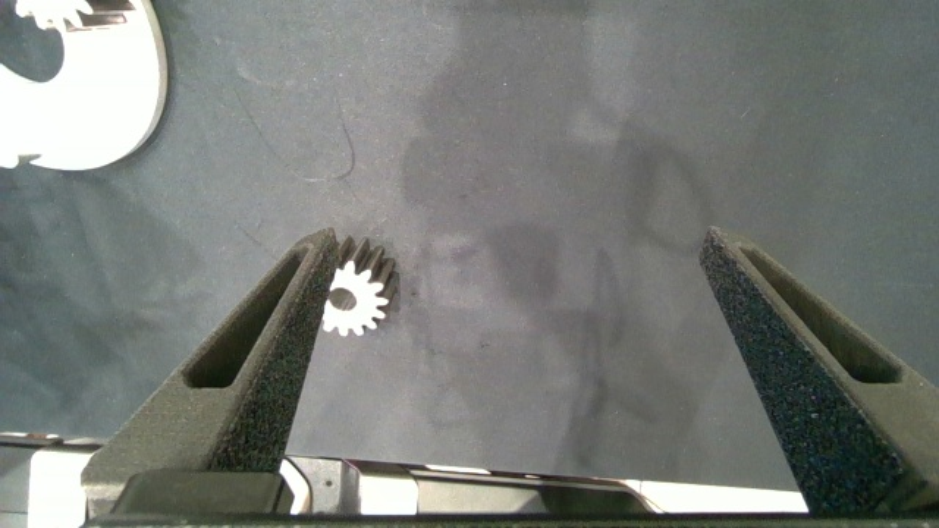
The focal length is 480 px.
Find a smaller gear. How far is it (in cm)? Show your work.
Pixel: (363, 286)
Edges: (352, 332), (373, 250)
Apparent size = sqrt((373 - 352)^2 + (332 - 250)^2) = 85 px
Actual size: about 4.8 cm
Depth = focal length * actual size / apparent size = 480 * 4.8 / 85 = 27.1 cm
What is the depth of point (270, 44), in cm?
22.9
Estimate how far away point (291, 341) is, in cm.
9.5
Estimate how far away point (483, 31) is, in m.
0.221
